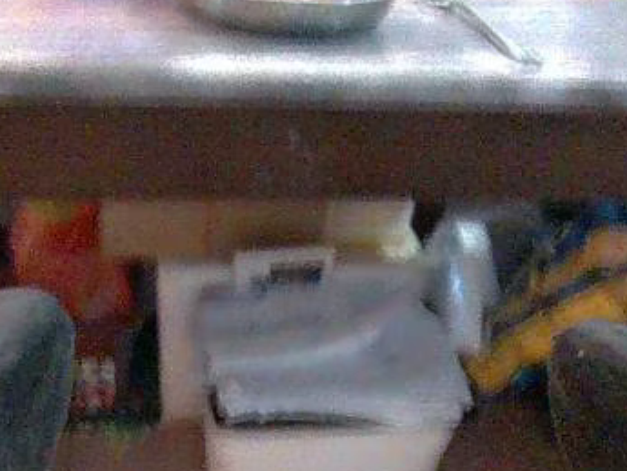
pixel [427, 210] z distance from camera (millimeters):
1110
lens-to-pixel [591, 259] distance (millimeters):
906
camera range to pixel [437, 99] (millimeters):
409
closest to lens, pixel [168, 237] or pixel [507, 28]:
pixel [507, 28]
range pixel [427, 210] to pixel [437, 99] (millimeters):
709
